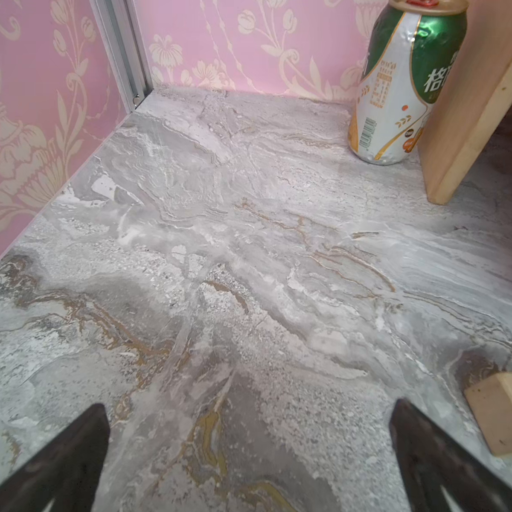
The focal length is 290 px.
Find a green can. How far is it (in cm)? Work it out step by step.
Location: (408, 80)
Endpoints: (367, 61), (441, 90)
Size in the image = sqrt((441 - 367)^2 + (90 - 61)^2) = 79 px
True size ≈ 6.2 cm
Distance from the camera = focal length * true size / size in the image = 290 * 6.2 / 79 = 22.8 cm
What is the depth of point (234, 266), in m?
0.21
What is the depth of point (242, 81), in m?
0.41
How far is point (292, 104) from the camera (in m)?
0.36
